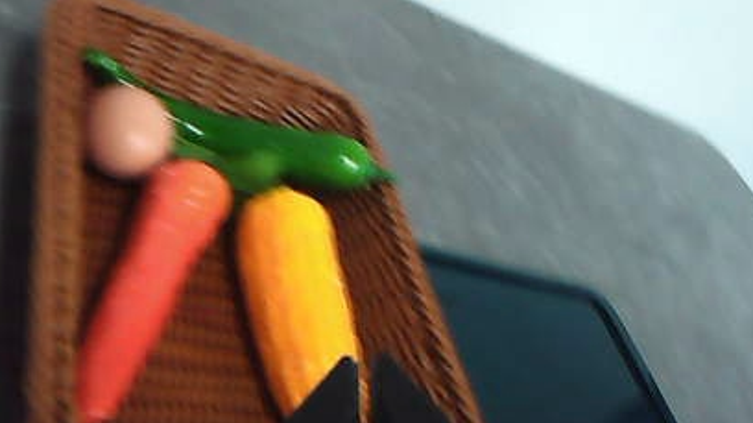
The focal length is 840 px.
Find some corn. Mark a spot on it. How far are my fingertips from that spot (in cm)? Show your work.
Where the fingertips would meet: pixel (373, 378), depth ≈ 12.3 cm
Corn: pixel (294, 292), depth ≈ 38.0 cm
Forward = object depth - fingertip depth = 38.0 - 12.3 = 25.7 cm
Right of the fingertips ≈ -3.4 cm
Down from the fingertips ≈ 2.3 cm
Distance = √(forward² + right² + down²) = √(25.7² + (-3.4)² + 2.3²) = 26.0 cm
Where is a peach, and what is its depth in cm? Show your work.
Position in the image: (130, 130)
Edges: (130, 85), (130, 178)
Apparent size = 178 - 85 = 93 px
Physical size ≈ 4.6 cm
Depth = focal length · physical size / apparent size = 840 · 4.6 / 93 = 41.5 cm
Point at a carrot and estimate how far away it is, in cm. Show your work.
Position in the image: (148, 285)
Edges: (109, 278), (174, 310)
Apparent size = √((174 - 109)² + (310 - 278)²) = 72 px
Physical size ≈ 3.0 cm
Depth = focal length · physical size / apparent size = 840 · 3.0 / 72 = 35.0 cm
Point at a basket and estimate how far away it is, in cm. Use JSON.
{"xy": [67, 285], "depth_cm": 29.7}
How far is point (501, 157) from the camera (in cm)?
75.3
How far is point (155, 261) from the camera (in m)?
0.358
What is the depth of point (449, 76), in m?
0.815
